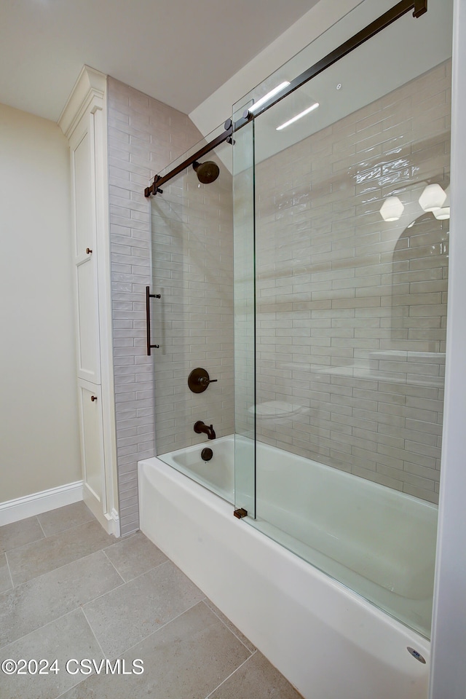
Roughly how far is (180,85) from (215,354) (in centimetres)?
167

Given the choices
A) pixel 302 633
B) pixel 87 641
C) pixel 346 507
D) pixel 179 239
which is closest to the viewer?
pixel 302 633

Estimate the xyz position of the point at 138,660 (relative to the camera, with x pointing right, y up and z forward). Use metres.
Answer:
(-0.37, -1.22, 1.31)

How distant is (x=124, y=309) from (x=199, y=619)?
63.9 inches

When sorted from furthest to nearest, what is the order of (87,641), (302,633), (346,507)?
(346,507) > (87,641) > (302,633)

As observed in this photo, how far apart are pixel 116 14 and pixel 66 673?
2.77 metres

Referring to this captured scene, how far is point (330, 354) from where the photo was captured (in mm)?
2025

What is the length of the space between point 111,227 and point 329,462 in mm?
1914

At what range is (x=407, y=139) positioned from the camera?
162 cm

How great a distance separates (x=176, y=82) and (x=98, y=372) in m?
1.79

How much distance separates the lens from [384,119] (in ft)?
5.55

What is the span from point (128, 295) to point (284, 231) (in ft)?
3.60

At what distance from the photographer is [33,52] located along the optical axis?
1706 millimetres

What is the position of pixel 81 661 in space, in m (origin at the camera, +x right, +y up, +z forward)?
(-0.59, -1.21, 1.30)

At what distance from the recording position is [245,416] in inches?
69.3

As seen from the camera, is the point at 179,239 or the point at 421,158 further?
the point at 179,239

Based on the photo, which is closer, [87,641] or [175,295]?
[87,641]

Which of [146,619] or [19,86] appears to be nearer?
[146,619]

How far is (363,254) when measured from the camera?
183 centimetres

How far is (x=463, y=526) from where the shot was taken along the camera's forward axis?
0.57 m

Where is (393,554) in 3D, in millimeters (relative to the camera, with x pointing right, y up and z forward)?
(713, -910, 1484)

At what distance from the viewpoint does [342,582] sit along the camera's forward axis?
1084 millimetres

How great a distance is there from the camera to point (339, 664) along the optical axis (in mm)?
1026
